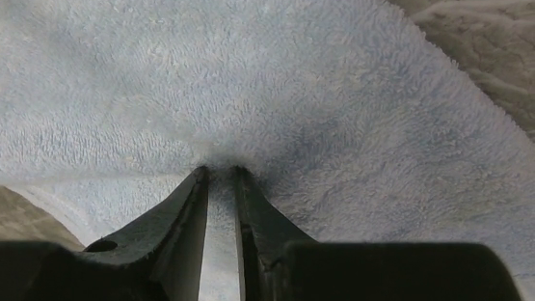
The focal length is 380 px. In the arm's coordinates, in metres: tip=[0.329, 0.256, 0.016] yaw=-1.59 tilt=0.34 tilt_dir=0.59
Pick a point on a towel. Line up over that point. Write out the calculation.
Towel: pixel (114, 45)
Where the gripper would land: (220, 177)
Gap right in the image: about -0.032 m
Gap up in the image: about 0.054 m
Image right, in the arm's axes = (cos(yaw), sin(yaw)) = (cos(-1.59), sin(-1.59)) = (-0.019, -1.000)
Image up, in the arm's axes = (-sin(yaw), cos(yaw)) = (1.000, -0.019)
Move = gap right * image right + gap up * image up = -0.032 * (-0.019, -1.000) + 0.054 * (1.000, -0.019) = (0.055, 0.031) m
Target = tip + move = (0.329, 0.256) + (0.055, 0.031) = (0.384, 0.287) m
Distance to move = sqrt(0.055^2 + 0.031^2) = 0.063 m
Lined up already (within 0.02 m)? 0.063 >= 0.02, so no
